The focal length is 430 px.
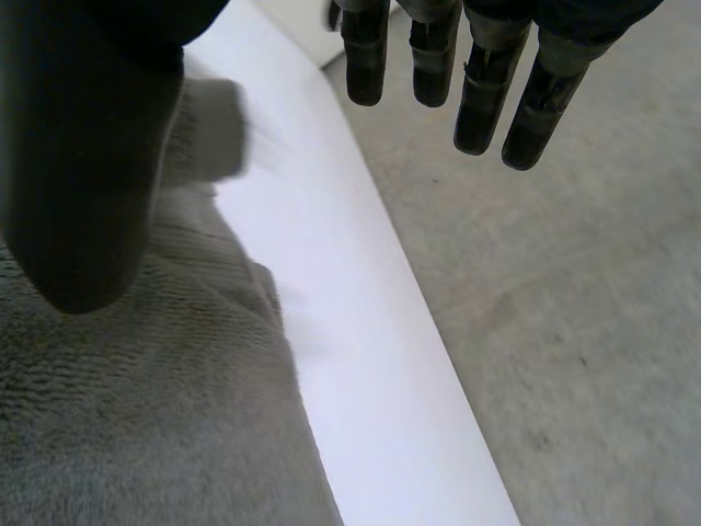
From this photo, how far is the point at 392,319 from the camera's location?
1.771ft

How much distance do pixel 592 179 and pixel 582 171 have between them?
0.02m

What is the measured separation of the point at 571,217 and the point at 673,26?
290 millimetres

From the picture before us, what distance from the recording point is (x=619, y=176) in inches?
23.14

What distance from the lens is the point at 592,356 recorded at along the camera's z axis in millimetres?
566

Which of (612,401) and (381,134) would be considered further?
(381,134)

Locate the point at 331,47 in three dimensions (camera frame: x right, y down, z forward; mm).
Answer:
(-30, -417, 848)

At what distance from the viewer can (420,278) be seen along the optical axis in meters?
0.71

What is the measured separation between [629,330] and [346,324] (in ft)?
1.25

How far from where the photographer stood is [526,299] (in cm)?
62.0

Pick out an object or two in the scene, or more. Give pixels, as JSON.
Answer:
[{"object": "towel", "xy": [130, 416]}]

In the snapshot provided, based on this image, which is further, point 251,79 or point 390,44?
point 390,44

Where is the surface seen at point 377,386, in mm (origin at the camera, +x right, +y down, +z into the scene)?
(30, 125, 425)

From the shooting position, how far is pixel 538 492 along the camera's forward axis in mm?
567

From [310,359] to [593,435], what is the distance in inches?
16.63

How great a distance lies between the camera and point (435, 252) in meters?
0.70

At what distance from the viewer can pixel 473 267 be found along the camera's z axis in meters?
0.67

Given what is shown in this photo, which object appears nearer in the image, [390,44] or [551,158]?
[551,158]
